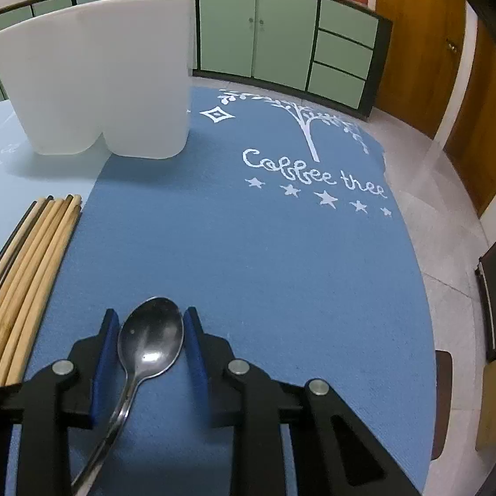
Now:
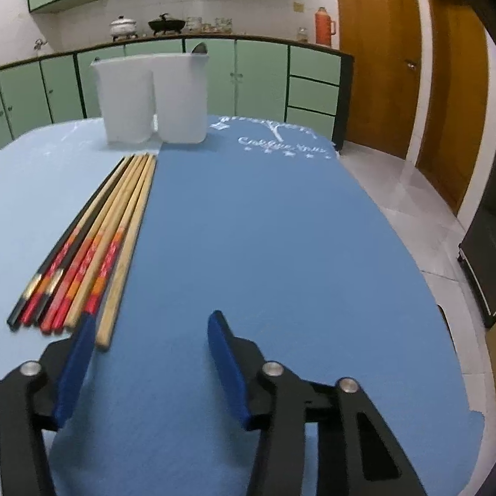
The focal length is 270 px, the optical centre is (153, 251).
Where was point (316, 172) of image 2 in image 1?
[369, 260]
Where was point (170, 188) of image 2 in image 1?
[78, 319]
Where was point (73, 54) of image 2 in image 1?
out of view
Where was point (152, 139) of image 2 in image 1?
[96, 146]
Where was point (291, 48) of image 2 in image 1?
out of view
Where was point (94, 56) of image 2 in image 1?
out of view
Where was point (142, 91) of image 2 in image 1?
[67, 72]
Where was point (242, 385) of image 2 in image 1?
on the gripper
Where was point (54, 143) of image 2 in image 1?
out of view
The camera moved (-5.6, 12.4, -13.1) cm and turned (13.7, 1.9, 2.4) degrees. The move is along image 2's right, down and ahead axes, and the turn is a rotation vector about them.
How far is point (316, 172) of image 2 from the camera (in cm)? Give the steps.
In image 1: (369, 260)
Lens distortion: too large to triangulate
Depth by eye ≈ 26.4 cm
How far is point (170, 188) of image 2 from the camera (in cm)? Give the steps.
In image 1: (78, 319)
Lens distortion: small
Without the rotation = (78, 319) rotated by (-13.7, -1.9, -2.4) degrees = (65, 399)
Shift in y = 399 − 188 = 211 px
Pixels from centre = 399 − 251 = 148 px
Depth = (focal length × move down − pixels from centre × move ahead) / shift = (270 × 12.4 − 148 × (-13.1)) / 211 = (3348 − (-1938.8)) / 211 = 5286.8 / 211 = 25.1 cm
